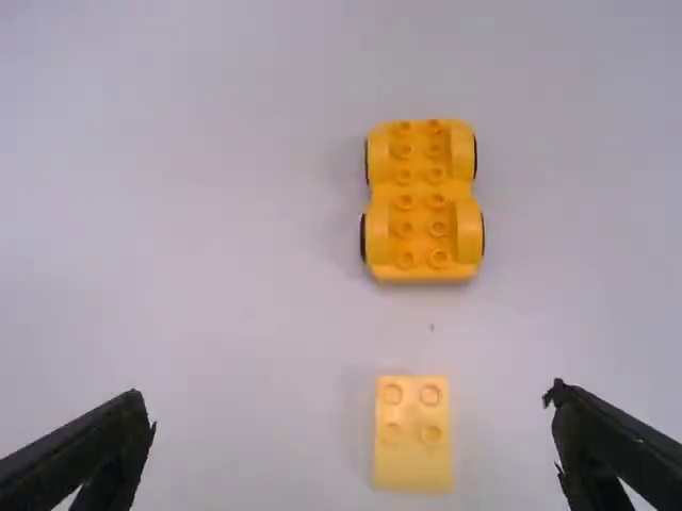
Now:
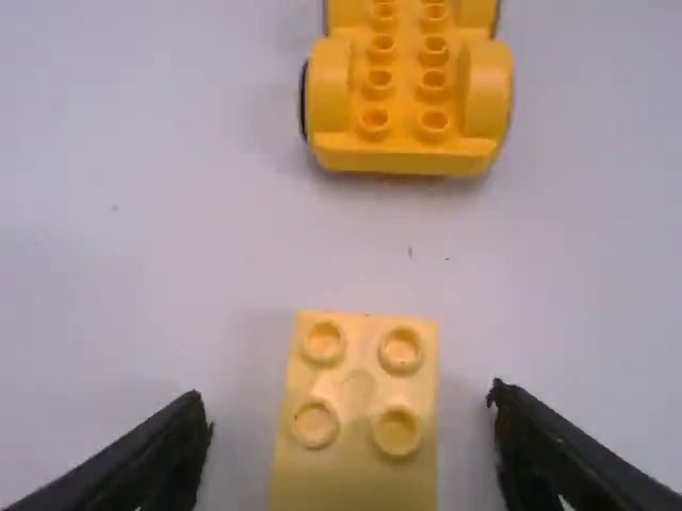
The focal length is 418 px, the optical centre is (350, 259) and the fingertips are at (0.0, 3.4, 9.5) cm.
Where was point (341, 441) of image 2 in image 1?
[406, 440]
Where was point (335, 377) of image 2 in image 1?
[399, 410]
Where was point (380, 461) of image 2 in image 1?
[425, 449]
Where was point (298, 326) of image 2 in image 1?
[379, 385]
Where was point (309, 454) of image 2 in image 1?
[392, 447]
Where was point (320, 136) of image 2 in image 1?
[375, 268]
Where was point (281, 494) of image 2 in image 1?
[381, 466]
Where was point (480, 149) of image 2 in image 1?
[467, 271]
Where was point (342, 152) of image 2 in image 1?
[389, 277]
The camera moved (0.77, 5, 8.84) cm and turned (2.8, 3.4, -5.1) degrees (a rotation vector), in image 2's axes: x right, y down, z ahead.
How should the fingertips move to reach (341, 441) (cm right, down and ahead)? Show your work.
Same point in image 1: (406, 440)
Lens distortion: small, but the shift is too small to rely on once the turn is undone
Estimated depth ≈ 8.2 cm
Right of the camera = (x - centre x) × depth / focal length = (341 - 350) × 8.2 / 418 = -0.2 cm
Down from the camera = (y - centre y) × depth / focal length = (441 - 259) × 8.2 / 418 = 3.6 cm
Offset = (right, down, depth) - fingertips = (-0.2, 3.6, 8.2) - (0.0, 3.4, 9.5) = (-0.2, 0.2, -1.3) cm
Would closing now pinch that exact spot? yes
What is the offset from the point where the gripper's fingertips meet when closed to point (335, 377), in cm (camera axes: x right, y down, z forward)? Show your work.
Same point in image 1: (399, 410)
Lens distortion: small
With the camera's turn undone = (399, 410) rotated by (-2.8, -3.4, 5.1) degrees = (360, 436)
Parallax in y = 436 - 377 = 59 px
Pixels from centre = 436 - 259 = 177 px
Depth = (focal length × move down - pixels from centre × move ahead) / parallax = (418 × 5 - 177 × 8.84) / 59 = (2090 - 1564.68) / 59 = 525.32 / 59 = 8.9 cm
Right of the camera = (x - centre x) × depth / focal length = (335 - 350) × 8.9 / 418 = -0.3 cm
Down from the camera = (y - centre y) × depth / focal length = (377 - 259) × 8.9 / 418 = 2.5 cm
Offset = (right, down, depth) - fingertips = (-0.3, 2.5, 8.9) - (0.0, 3.4, 9.5) = (-0.3, -0.9, -0.6) cm
Would closing now pinch that exact spot? maybe
